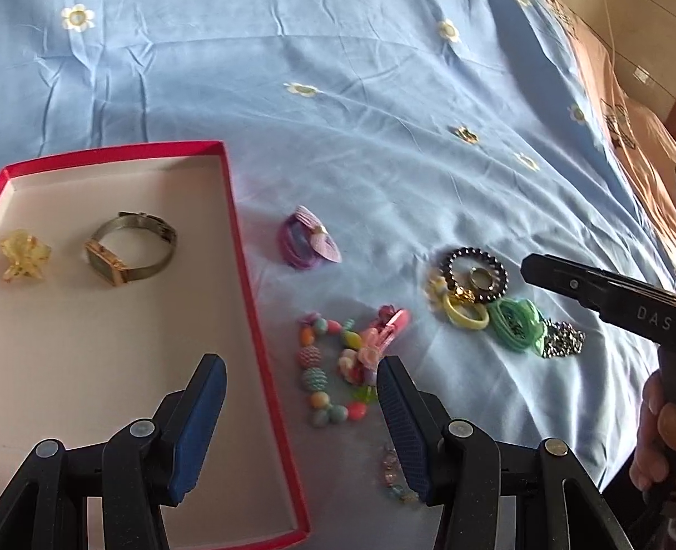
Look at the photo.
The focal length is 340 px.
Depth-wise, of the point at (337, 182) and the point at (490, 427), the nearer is the point at (490, 427).
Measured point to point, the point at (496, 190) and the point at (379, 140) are 14.0cm apart.
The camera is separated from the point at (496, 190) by 34.4cm.
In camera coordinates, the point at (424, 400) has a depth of 9.1cm.
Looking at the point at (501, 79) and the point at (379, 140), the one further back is the point at (501, 79).
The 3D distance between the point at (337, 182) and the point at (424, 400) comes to 23.9cm.
